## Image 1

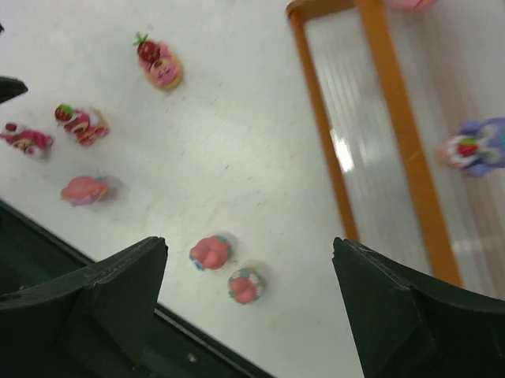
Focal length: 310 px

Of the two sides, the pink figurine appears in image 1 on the left.
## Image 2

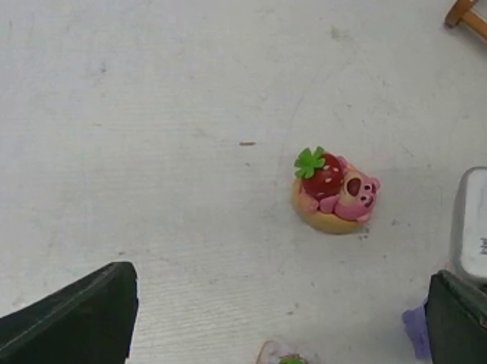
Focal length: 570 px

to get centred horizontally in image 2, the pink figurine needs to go left.
